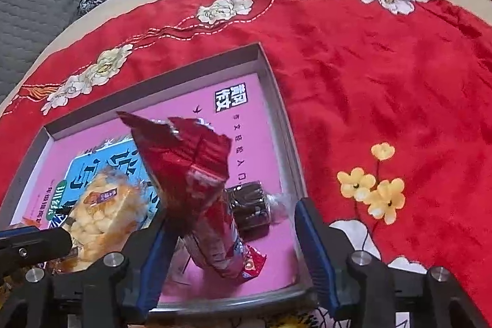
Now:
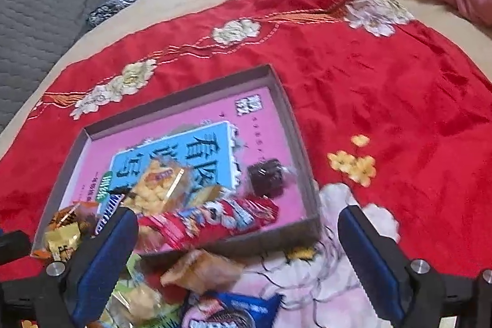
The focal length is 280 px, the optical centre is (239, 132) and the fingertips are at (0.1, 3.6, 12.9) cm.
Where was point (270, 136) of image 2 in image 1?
[254, 141]
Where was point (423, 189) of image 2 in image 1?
[469, 228]
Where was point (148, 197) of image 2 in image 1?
[86, 226]
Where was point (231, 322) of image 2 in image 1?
out of view
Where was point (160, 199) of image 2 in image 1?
[99, 230]
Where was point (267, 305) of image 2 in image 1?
out of view
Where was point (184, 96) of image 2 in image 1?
[155, 86]
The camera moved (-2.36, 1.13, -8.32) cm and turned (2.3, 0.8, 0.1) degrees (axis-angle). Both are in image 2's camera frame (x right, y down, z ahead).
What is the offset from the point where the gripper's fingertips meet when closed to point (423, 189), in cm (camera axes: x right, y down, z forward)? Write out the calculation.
Match in image 1: (469, 228)
Lens distortion: too large to triangulate
Estimated depth ≈ 18.4 cm
Right of the camera ≈ 14.5 cm
Down from the camera ≈ 4.5 cm
Offset = (right, down, depth) - fingertips = (14.5, 4.5, 18.4) - (0.1, 3.6, 12.9) = (14.4, 0.9, 5.5) cm
Between the fingers? no
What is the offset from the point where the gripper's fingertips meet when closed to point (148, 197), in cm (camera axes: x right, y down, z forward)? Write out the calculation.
Match in image 1: (86, 226)
Lens distortion: too large to triangulate
Estimated depth ≈ 24.1 cm
Right of the camera ≈ -8.3 cm
Down from the camera ≈ 5.9 cm
Offset = (right, down, depth) - fingertips = (-8.3, 5.9, 24.1) - (0.1, 3.6, 12.9) = (-8.4, 2.3, 11.2) cm
Between the fingers? no
